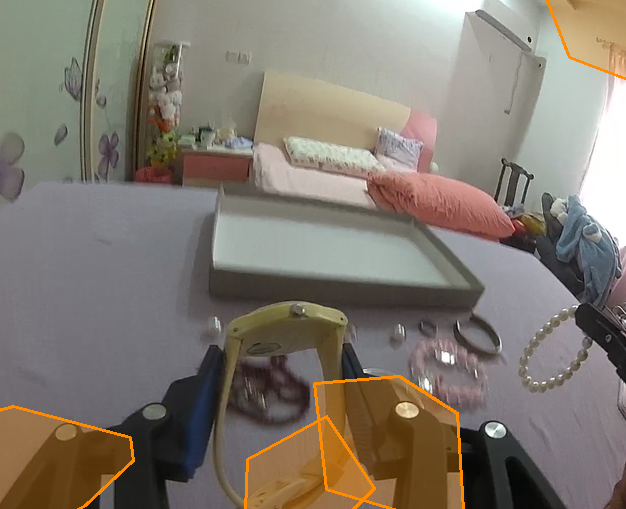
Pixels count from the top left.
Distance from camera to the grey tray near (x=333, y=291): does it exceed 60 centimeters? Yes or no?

No.

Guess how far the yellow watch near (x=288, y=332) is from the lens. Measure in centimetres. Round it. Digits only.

11

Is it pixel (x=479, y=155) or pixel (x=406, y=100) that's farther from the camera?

pixel (x=479, y=155)

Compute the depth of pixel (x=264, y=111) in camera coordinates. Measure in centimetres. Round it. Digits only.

204

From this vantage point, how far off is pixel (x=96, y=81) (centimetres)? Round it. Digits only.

104

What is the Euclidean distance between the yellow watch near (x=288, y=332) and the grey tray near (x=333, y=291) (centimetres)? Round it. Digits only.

18

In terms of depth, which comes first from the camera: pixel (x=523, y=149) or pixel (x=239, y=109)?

pixel (x=239, y=109)

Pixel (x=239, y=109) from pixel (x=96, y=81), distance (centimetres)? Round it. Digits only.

114

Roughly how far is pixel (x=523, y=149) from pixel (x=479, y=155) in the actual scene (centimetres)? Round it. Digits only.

58

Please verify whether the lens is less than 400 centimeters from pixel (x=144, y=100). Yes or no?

Yes.

